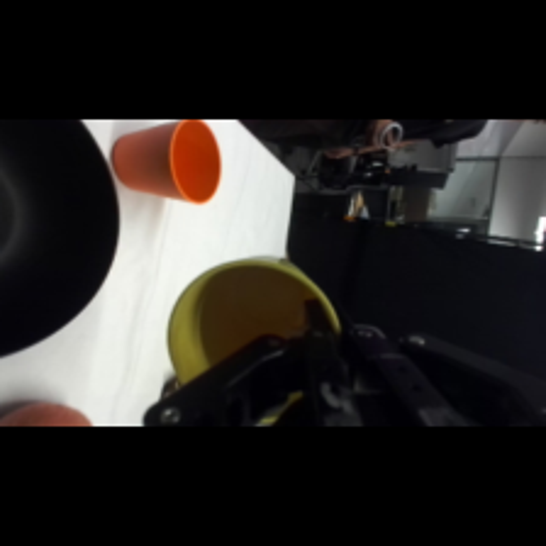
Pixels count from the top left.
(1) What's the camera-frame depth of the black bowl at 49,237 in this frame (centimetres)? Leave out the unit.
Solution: 23.0
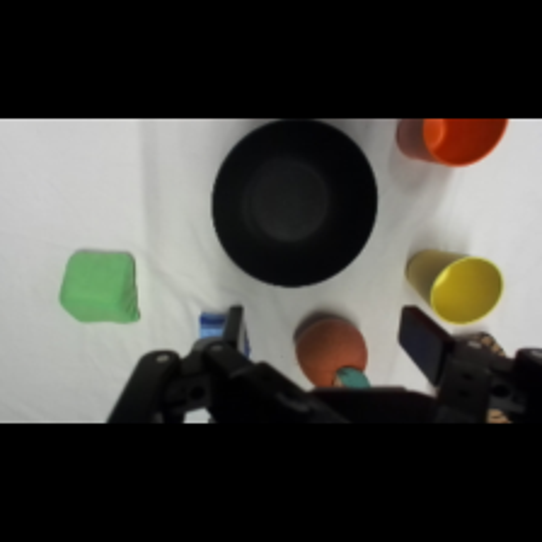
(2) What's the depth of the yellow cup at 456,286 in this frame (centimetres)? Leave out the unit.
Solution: 37.2
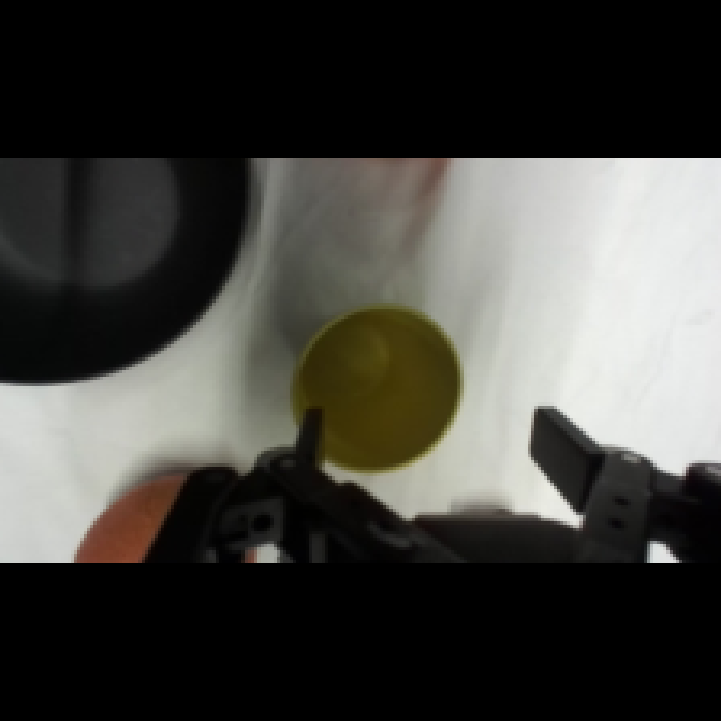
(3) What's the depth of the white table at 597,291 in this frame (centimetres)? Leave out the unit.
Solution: 27.7
